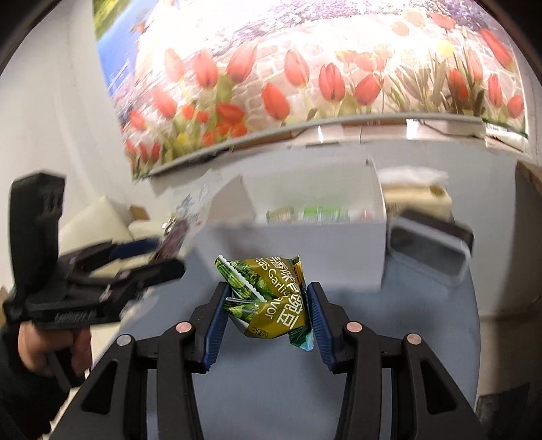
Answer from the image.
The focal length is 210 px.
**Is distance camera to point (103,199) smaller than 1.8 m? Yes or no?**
yes

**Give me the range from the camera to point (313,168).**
0.386 m

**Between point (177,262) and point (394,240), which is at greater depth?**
point (394,240)

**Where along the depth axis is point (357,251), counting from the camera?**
0.225 m

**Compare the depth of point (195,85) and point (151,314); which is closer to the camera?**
point (151,314)

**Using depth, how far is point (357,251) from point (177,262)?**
0.190 m

